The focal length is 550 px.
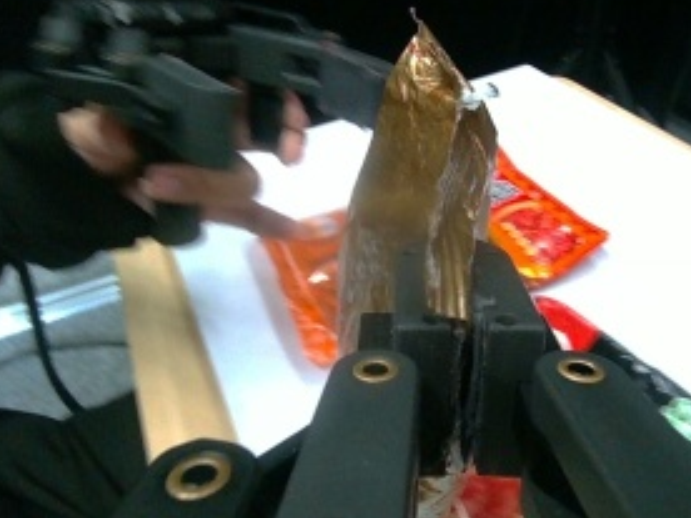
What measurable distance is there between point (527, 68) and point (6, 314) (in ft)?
4.492

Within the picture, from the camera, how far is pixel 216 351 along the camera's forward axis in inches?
15.95

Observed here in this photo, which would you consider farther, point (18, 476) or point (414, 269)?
point (18, 476)

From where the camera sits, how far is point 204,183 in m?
0.272

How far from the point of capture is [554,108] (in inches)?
24.21

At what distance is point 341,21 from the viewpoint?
4.086 ft

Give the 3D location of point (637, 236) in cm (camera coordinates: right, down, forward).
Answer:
(24.9, -1.9, 44.4)

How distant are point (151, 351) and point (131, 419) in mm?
58

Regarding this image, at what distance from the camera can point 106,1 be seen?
222 millimetres

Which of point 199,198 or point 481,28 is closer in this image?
point 199,198

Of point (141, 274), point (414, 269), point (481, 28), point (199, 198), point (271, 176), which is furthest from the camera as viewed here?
point (481, 28)

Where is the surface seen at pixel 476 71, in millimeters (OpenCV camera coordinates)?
(372, -529, 1505)

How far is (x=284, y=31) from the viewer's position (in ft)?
0.757

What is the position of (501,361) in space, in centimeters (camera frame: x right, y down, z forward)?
(2.3, 1.5, 7.7)

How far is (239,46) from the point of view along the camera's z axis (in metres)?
0.225

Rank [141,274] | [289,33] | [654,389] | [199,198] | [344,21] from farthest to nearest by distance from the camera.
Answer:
1. [344,21]
2. [141,274]
3. [654,389]
4. [199,198]
5. [289,33]

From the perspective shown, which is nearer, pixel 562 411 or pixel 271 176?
pixel 562 411

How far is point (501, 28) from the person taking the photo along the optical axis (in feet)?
4.788

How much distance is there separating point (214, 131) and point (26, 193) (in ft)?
0.707

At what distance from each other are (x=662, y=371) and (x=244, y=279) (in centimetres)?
31.5

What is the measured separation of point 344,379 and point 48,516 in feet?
1.317

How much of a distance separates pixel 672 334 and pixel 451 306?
35.7 centimetres

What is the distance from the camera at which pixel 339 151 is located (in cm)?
58.9
